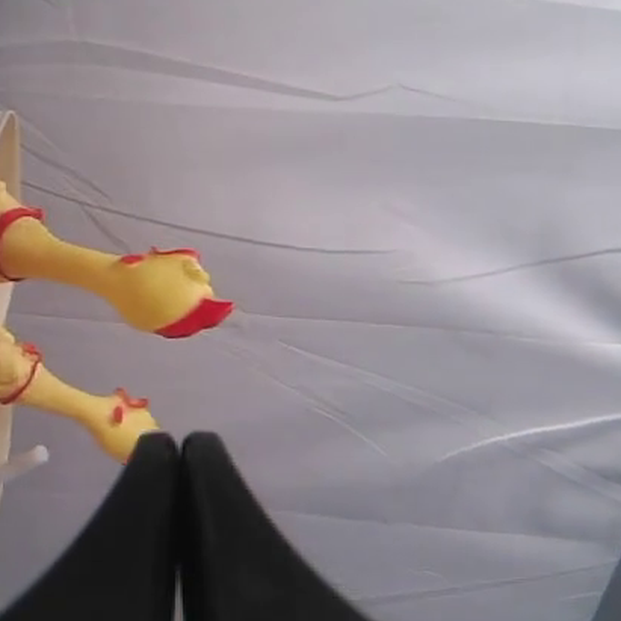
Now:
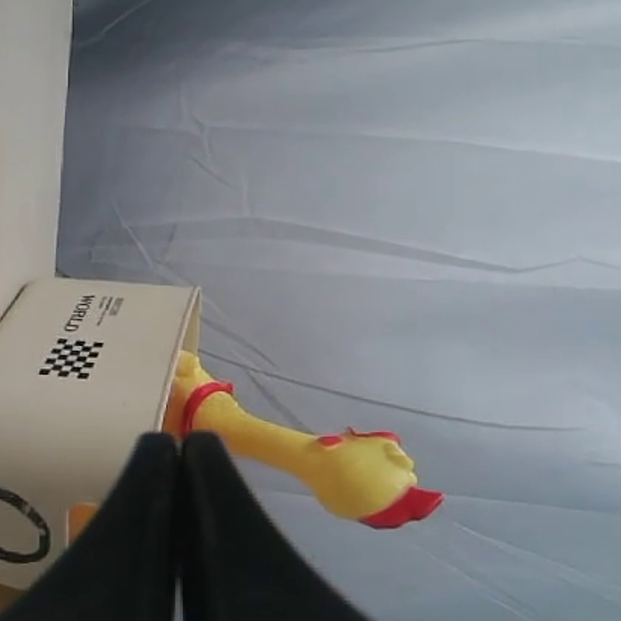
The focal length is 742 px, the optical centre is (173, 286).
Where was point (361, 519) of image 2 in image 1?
[157, 330]
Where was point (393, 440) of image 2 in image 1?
[193, 256]
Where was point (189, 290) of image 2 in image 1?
[0, 114]
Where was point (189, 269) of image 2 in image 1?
[16, 99]
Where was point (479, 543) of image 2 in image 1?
[300, 358]
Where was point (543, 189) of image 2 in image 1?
[367, 13]
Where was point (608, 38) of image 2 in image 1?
out of view
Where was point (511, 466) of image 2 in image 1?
[329, 287]
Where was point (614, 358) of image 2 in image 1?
[423, 184]
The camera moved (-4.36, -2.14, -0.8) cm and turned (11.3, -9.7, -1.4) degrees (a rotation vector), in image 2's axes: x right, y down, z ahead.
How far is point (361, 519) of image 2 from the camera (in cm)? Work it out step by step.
In image 1: (157, 330)
Lens distortion: small
Without the rotation = (157, 330) rotated by (-11.3, 9.7, 1.4) degrees = (282, 483)
Shift in x = 282 − 361 = -79 px
Pixels from centre = 282 − 173 = 109 px
Depth = (focal length × move right − pixels from centre × move ahead) / shift = (742 × (-4.36) − 109 × (-0.8)) / (-79) = (-3235.12 − (-87.2)) / (-79) = -3147.92 / (-79) = 39.8 cm
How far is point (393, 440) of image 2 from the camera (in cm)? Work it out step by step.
In image 1: (193, 256)
Lens distortion: small
Without the rotation = (193, 256) rotated by (-11.3, 9.7, 1.4) degrees = (321, 407)
Shift in x = 321 − 393 = -72 px
Pixels from centre = 321 − 173 = 148 px
Depth = (focal length × move right − pixels from centre × move ahead) / shift = (742 × (-4.36) − 148 × (-0.8)) / (-72) = (-3235.12 − (-118.4)) / (-72) = -3116.72 / (-72) = 43.3 cm
